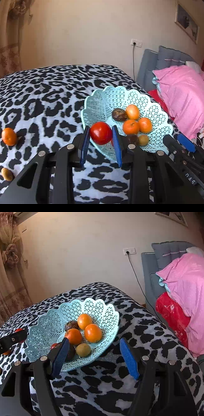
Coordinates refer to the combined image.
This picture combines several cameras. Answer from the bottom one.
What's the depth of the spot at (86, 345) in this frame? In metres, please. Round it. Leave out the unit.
0.17
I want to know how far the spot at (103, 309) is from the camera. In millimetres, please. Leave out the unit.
242
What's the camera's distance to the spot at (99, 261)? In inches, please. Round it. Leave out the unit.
43
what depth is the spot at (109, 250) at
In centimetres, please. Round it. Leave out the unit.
103
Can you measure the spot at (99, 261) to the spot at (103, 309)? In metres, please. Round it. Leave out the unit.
1.06
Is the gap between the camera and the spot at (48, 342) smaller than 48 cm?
Yes
